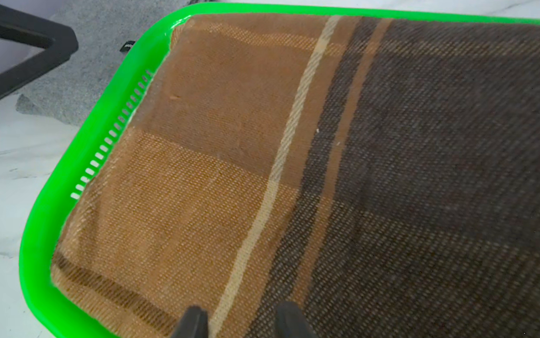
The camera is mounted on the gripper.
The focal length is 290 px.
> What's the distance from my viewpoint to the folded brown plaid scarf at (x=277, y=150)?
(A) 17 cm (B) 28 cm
A
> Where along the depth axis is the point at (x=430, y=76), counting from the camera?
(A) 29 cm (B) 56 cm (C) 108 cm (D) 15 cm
D
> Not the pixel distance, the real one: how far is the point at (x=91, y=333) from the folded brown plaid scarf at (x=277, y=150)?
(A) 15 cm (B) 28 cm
A
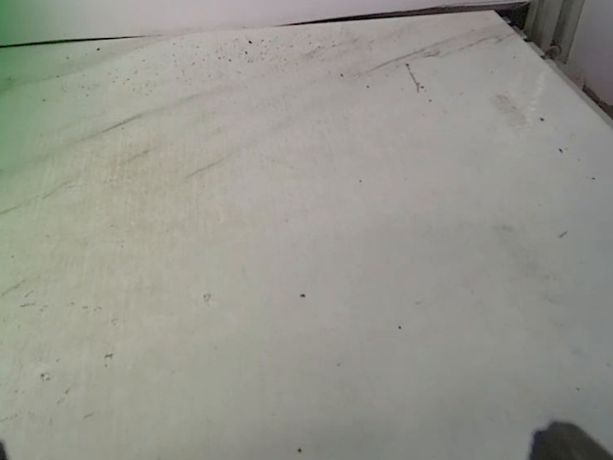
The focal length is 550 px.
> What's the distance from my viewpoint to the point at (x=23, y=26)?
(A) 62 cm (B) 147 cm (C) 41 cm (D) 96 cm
C
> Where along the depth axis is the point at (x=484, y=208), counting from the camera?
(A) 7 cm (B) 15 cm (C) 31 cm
C
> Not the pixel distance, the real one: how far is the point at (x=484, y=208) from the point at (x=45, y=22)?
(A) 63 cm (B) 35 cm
B
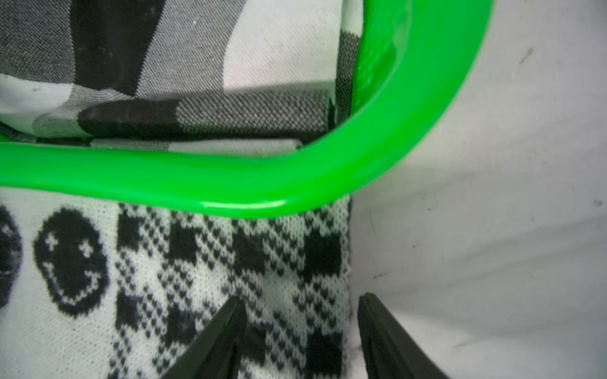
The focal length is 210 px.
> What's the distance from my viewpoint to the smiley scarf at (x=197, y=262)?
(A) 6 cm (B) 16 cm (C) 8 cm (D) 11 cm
D
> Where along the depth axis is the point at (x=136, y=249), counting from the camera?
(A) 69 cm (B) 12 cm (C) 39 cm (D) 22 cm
B
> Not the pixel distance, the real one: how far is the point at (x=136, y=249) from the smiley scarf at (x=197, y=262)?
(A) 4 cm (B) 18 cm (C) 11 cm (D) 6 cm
A
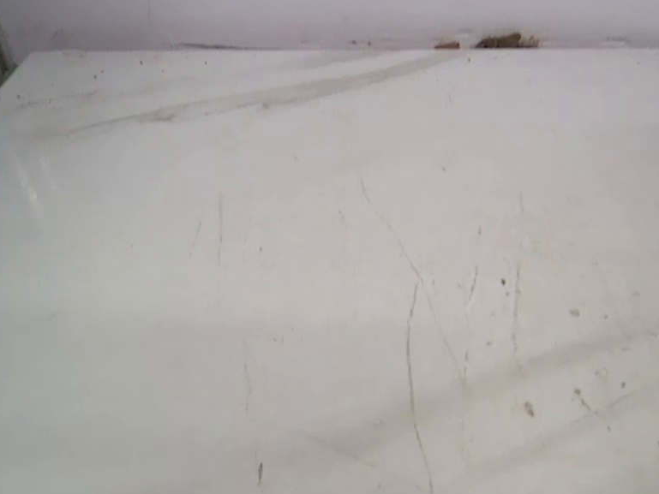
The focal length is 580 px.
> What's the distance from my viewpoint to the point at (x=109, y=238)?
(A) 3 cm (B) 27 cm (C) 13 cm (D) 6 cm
B
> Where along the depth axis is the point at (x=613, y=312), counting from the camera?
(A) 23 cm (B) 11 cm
A
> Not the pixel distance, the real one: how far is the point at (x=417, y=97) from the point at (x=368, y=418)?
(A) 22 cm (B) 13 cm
A
